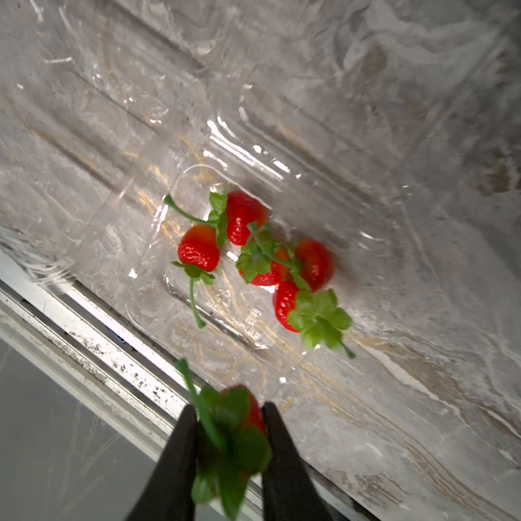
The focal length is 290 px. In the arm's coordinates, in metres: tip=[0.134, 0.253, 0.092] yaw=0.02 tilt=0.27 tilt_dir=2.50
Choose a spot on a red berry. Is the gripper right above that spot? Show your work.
Red berry: at (246, 210)
Going straight down, the gripper lands at: (236, 423)
Error right in the picture ≈ -0.012 m, after correcting for the viewing angle (in raw pixels, the point is right of the landing spot)
Error up in the picture ≈ 0.053 m
Picture right, in the arm's axes = (cos(yaw), sin(yaw)) = (cos(0.02), sin(0.02)) = (1.000, 0.020)
Picture up, in the arm's axes = (-sin(yaw), cos(yaw)) = (-0.020, 1.000)
Move = error right × picture right + error up × picture up = -0.012 × (1.000, 0.020) + 0.053 × (-0.020, 1.000) = (-0.013, 0.053) m
New position = tip + move = (0.134, 0.253) + (-0.013, 0.053) = (0.121, 0.306) m
Length of the move = √((-0.013)² + 0.053²) = 0.055 m
Lined up (within 0.02 m)? 0.055 ≥ 0.02, so no
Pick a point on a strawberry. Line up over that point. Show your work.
Strawberry: at (312, 254)
Going straight down, the gripper lands at: (236, 423)
Error right in the picture ≈ 0.024 m
Error up in the picture ≈ 0.034 m
Picture right, in the arm's axes = (cos(yaw), sin(yaw)) = (cos(0.02), sin(0.02)) = (1.000, 0.020)
Picture up, in the arm's axes = (-sin(yaw), cos(yaw)) = (-0.020, 1.000)
Move = error right × picture right + error up × picture up = 0.024 × (1.000, 0.020) + 0.034 × (-0.020, 1.000) = (0.023, 0.034) m
New position = tip + move = (0.134, 0.253) + (0.023, 0.034) = (0.157, 0.287) m
Length of the move = √(0.023² + 0.034²) = 0.041 m
Lined up to begin with (within 0.02 m)? 0.041 ≥ 0.02, so no
